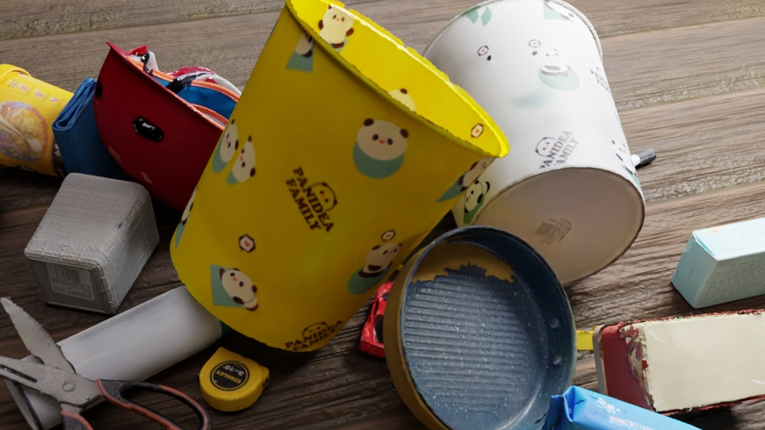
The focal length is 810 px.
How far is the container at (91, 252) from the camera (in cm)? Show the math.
Opposite edges: (128, 181), (57, 305)
True span ≈ 14.5 cm
Span in pixels = √((128 − 57)² + (305 − 181)²) = 143 px
Distance = focal length × true span / span in pixels = 810 × 14.5 / 143 = 82.1 cm
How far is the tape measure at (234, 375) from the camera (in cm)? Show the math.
Opposite edges: (200, 369), (260, 396)
True span ≈ 6.0 cm
Span in pixels = √((260 − 200)² + (396 − 369)²) = 66 px
Distance = focal length × true span / span in pixels = 810 × 6.0 / 66 = 73.6 cm
